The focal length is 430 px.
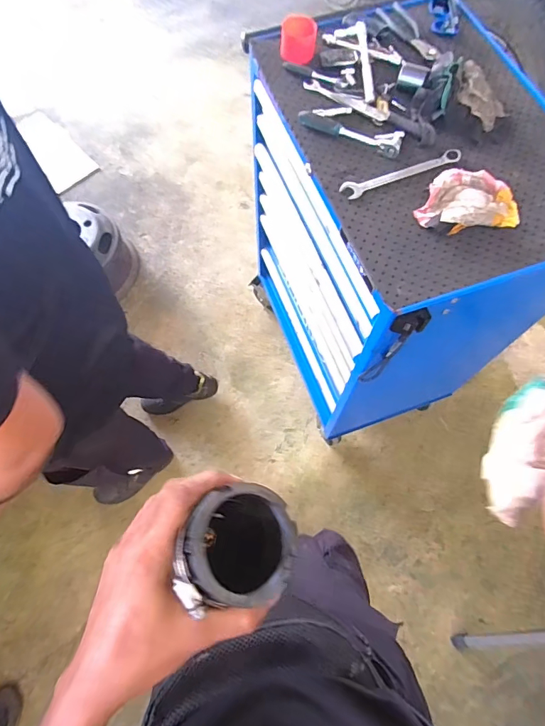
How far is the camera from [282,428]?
152.1 cm

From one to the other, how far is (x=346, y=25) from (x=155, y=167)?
1.472 metres

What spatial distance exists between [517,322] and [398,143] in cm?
52.2

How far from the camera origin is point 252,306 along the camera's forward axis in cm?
177.1

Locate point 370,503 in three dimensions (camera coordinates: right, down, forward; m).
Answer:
(0.335, 0.483, 1.450)

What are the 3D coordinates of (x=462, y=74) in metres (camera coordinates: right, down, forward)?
(0.342, -0.519, 0.807)

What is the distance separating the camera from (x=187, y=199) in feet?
6.768

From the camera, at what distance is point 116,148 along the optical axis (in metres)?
2.209

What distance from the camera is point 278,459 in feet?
4.925

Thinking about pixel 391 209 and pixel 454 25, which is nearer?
pixel 391 209

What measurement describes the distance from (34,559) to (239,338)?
40.95 inches

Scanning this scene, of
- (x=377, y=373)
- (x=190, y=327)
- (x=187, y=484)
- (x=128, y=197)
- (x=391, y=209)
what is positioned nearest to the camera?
(x=187, y=484)

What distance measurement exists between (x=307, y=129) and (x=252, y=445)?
100.8 cm

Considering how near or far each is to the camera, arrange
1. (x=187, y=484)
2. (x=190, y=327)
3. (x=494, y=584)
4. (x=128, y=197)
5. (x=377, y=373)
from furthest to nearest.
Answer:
(x=128, y=197) → (x=190, y=327) → (x=494, y=584) → (x=377, y=373) → (x=187, y=484)

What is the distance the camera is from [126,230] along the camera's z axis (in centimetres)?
190.2

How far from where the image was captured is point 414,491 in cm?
146.3

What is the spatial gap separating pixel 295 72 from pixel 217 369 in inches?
39.69

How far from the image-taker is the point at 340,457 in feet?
4.998

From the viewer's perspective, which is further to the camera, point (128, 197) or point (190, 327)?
point (128, 197)

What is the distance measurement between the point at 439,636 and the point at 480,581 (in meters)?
0.217

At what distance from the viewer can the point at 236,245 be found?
1894mm

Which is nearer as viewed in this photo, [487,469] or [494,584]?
[487,469]

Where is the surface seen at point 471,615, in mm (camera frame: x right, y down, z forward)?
(622, 792, 1312)
